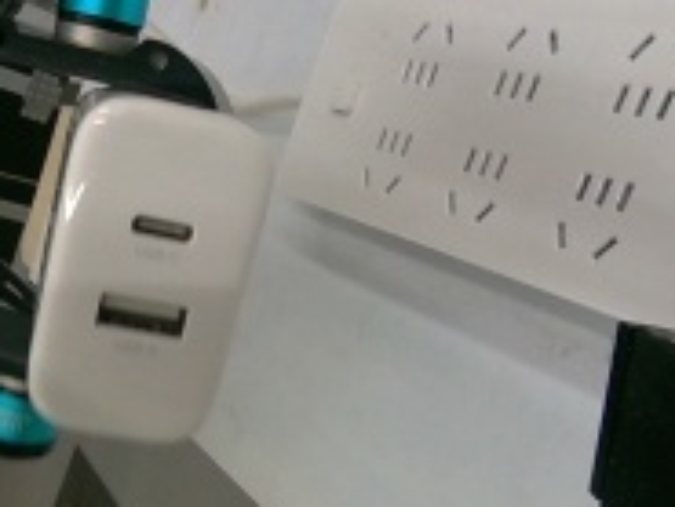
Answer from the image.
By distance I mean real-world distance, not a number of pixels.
**How far from the spot at pixel (654,165) is the spot at pixel (333,114)?**
13.1 centimetres.

**At what distance from the camera does the spot at pixel (89,428) appear?**
10.9 centimetres.

**Tell me the distance between the spot at pixel (596,341) and the spot at pixel (654,403).**
16.3 centimetres.

**Distance of the spot at pixel (333,114) from camera < 21 centimetres?**
No.

